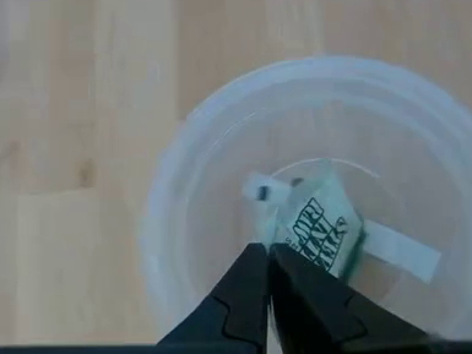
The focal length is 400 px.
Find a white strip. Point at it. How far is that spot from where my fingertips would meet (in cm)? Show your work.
Where the fingertips would meet: at (265, 255), depth ≈ 11.0 cm
White strip: at (390, 245), depth ≈ 15.9 cm
Ahead = object depth − fingertip depth = 15.9 − 11.0 = 4.9 cm
Right of the fingertips ≈ 5.5 cm
Down from the fingertips ≈ 0.5 cm
Distance = √(ahead² + right² + down²) = √(4.9² + 5.5² + 0.5²) = 7.4 cm
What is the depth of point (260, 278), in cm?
8.2
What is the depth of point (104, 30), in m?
0.216
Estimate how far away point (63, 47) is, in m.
0.223
